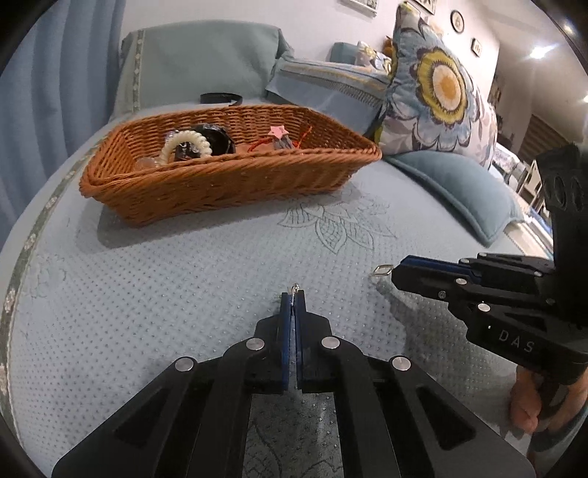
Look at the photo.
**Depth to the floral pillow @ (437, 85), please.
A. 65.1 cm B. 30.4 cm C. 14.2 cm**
B.

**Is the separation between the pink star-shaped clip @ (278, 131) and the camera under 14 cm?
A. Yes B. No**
B.

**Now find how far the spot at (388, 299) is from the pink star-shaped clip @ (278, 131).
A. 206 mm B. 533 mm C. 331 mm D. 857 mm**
A.

